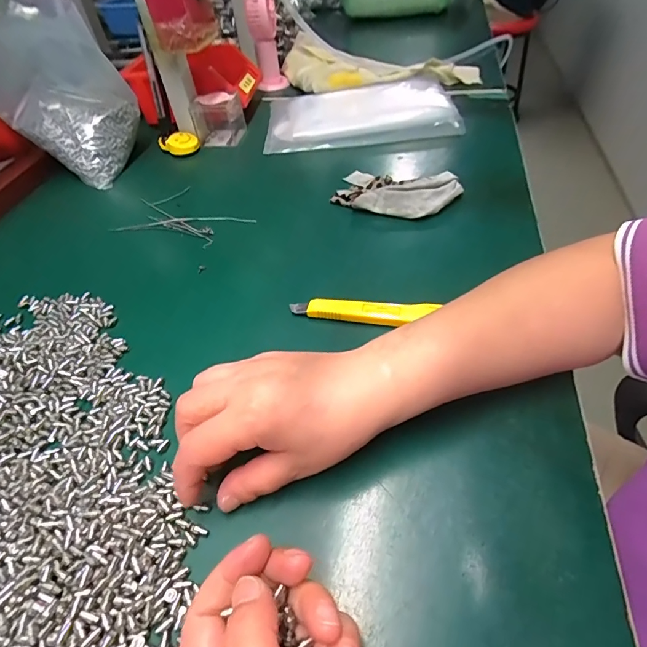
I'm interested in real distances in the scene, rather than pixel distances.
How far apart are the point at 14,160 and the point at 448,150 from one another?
0.584m

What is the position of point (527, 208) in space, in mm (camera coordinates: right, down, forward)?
(212, -119, 434)

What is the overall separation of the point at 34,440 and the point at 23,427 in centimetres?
1.6

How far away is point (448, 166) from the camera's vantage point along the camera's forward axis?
49.5 centimetres

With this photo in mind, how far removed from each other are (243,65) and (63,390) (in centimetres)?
58.6

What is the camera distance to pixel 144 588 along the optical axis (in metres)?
0.223

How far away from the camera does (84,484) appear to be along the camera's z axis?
265 mm

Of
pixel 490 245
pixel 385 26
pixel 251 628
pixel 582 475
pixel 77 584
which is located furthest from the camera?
pixel 385 26

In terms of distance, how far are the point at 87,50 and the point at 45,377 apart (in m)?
0.384

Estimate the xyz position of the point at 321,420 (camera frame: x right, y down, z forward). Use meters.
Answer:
(-0.001, 0.052, 0.226)

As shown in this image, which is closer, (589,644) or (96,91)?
(589,644)

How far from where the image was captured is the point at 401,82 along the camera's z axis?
63.6cm

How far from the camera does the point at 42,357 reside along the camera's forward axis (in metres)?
0.335

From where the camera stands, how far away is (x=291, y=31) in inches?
30.90

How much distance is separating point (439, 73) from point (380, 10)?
543 mm

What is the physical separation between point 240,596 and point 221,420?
0.265 feet

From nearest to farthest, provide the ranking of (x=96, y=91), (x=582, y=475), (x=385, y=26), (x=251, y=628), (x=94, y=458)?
1. (x=251, y=628)
2. (x=582, y=475)
3. (x=94, y=458)
4. (x=96, y=91)
5. (x=385, y=26)

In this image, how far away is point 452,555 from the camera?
22.4 centimetres

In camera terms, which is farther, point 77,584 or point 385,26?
point 385,26

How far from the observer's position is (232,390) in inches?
9.15

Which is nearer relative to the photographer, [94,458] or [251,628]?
[251,628]

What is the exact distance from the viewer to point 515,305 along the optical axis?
263 millimetres

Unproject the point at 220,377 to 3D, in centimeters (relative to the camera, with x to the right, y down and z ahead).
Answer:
(-6.1, 3.2, 24.9)
